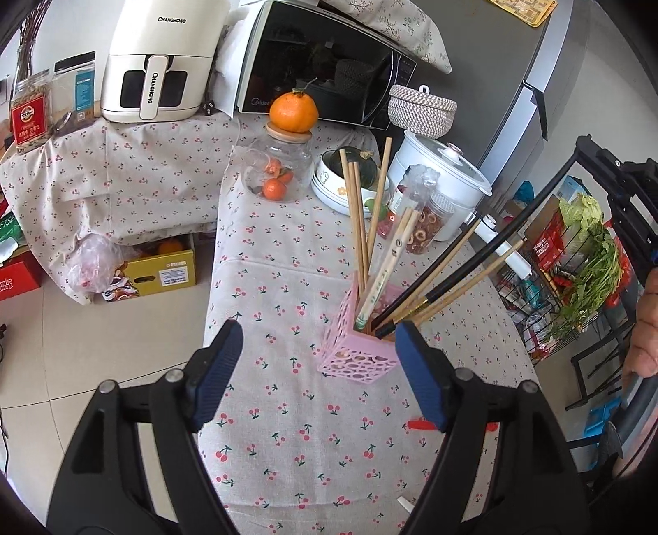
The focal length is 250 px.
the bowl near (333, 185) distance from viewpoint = 17.6 inches
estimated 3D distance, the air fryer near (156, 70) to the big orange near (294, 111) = 9.8 inches
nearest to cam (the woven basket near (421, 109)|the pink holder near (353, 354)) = the pink holder
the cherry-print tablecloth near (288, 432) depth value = 8.1 inches
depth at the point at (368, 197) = 17.6 inches
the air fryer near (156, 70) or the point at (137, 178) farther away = the point at (137, 178)
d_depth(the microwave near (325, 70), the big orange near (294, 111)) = 3.2 inches
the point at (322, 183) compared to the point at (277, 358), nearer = the point at (277, 358)
